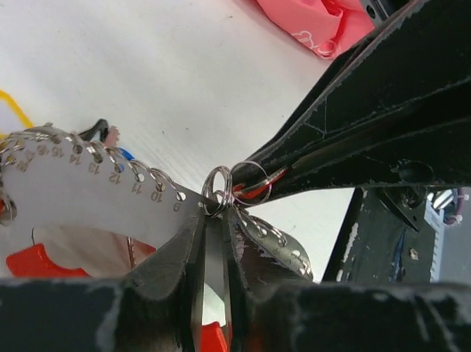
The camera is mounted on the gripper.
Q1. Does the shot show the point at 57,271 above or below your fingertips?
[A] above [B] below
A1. B

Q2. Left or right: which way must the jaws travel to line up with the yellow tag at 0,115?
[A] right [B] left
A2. B

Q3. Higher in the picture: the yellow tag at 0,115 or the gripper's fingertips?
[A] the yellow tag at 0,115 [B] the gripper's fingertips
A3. A

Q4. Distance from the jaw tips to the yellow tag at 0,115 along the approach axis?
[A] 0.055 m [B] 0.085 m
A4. A

